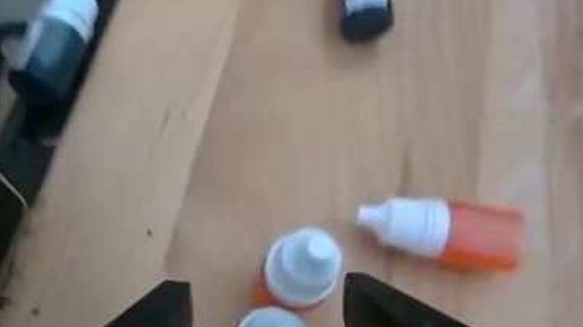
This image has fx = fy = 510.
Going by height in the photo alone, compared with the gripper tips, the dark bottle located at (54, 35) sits higher.
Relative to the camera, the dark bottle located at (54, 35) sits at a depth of 16.6 cm.
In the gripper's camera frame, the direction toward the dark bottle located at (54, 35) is up.
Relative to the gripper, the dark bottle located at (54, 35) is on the left.
